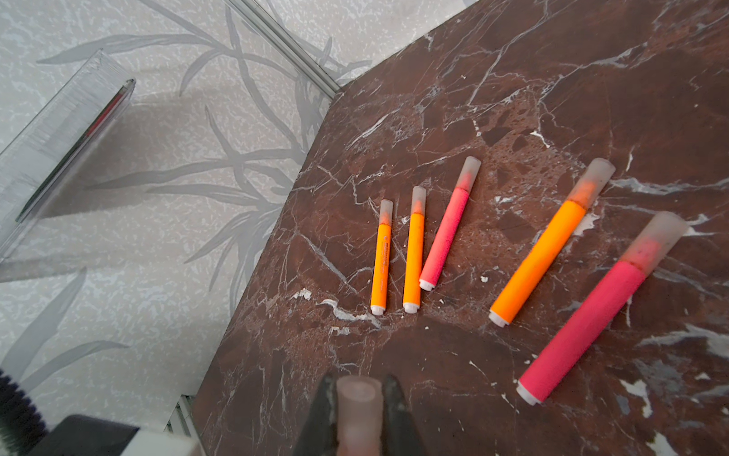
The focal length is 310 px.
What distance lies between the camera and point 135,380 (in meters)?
0.549

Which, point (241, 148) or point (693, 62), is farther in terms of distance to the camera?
point (241, 148)

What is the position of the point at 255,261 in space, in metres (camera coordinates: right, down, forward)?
(-0.247, 0.070, 0.683)

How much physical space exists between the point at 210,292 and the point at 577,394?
62.3 cm

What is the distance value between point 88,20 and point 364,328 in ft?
2.186

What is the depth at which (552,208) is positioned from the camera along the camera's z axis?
24.6cm

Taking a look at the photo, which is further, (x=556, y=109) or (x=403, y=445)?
(x=556, y=109)

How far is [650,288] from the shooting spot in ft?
0.613

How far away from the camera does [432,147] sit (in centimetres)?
38.7

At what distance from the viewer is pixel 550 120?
282mm

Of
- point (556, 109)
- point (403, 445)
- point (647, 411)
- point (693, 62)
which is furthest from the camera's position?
point (556, 109)

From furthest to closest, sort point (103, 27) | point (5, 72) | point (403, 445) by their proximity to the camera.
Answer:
point (103, 27), point (5, 72), point (403, 445)

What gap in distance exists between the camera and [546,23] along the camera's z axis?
0.339 m

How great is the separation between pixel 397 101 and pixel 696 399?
17.90 inches

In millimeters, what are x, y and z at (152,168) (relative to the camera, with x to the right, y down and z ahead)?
(-401, -105, 558)

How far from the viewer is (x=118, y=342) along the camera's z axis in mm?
532

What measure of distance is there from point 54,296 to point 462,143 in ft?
2.140

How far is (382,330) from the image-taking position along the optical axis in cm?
31.3

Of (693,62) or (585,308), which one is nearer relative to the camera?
(585,308)

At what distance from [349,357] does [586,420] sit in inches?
8.08

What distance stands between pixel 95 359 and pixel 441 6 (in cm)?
82.5

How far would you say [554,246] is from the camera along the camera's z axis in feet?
0.734

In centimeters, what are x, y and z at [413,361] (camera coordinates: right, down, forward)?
(4.2, 10.8, 27.3)
